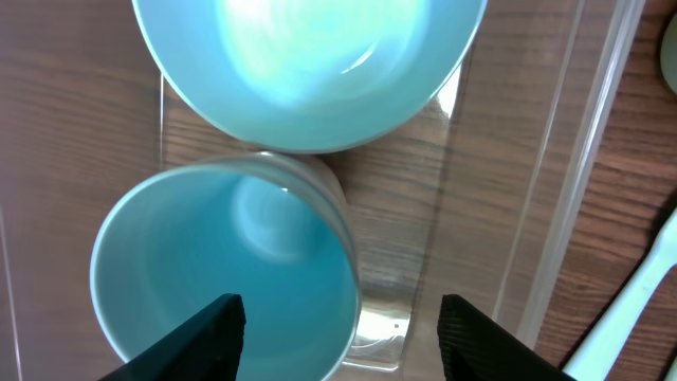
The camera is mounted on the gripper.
Figure out the three-component gripper-frame offset to the blue bowl near (307, 73). (in mm)
Answer: left 14; up 53; forward 98
Give the distance from the end effector fingertips to the container near (463, 186). (in mm) Digits only.
Answer: 120
